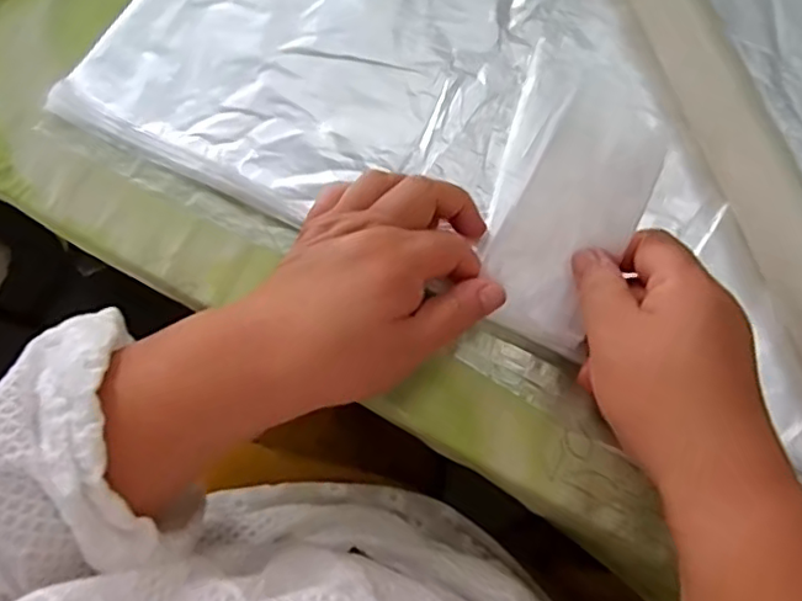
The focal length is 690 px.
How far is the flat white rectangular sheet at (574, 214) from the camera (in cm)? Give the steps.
Opposite edges: (620, 102), (516, 332)
Physical size: about 12.8 cm
Size in the image = sqrt((620 - 516)^2 + (332 - 102)^2) = 252 px
Distance from the camera = focal length * physical size / size in the image = 690 * 12.8 / 252 = 35.0 cm
